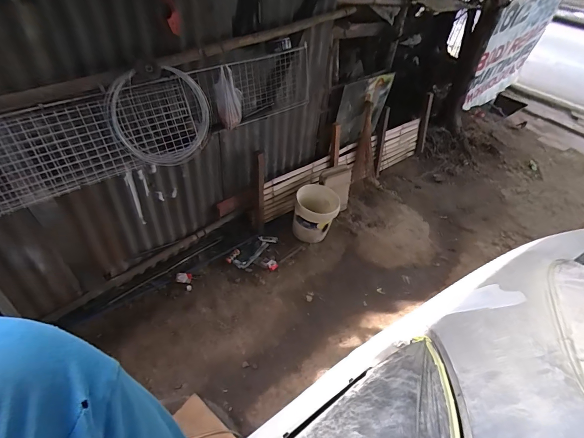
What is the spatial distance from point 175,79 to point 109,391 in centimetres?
154.3

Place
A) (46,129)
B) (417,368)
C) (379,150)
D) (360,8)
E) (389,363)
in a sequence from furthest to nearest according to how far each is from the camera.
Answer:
(379,150) > (360,8) > (46,129) > (389,363) > (417,368)

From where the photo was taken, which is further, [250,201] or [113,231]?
[250,201]

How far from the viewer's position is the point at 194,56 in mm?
1490

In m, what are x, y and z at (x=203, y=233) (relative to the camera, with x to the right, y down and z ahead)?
(-0.567, 0.092, 2.153)

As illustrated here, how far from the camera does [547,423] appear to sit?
396mm

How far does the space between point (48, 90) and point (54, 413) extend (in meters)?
1.472

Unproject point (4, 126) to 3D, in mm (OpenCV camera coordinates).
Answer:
(-1018, -328, 1187)

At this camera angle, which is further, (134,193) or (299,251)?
(299,251)

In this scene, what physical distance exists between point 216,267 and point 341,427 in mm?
1660

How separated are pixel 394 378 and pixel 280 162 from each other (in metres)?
1.834

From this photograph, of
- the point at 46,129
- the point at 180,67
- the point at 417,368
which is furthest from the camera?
the point at 180,67

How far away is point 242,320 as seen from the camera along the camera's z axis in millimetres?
1903

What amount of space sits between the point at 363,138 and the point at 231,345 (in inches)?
74.38

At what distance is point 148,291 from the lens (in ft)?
6.417

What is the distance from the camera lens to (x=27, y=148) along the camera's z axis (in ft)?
4.065

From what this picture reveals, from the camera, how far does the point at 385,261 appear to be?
7.527ft

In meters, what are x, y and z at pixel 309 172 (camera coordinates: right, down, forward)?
(0.130, -0.344, 2.460)

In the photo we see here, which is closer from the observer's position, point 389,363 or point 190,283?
point 389,363

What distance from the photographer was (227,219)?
220.1 centimetres

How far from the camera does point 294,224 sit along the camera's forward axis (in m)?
2.270

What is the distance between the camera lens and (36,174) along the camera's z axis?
127.2cm

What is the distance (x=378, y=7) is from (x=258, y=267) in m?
1.826
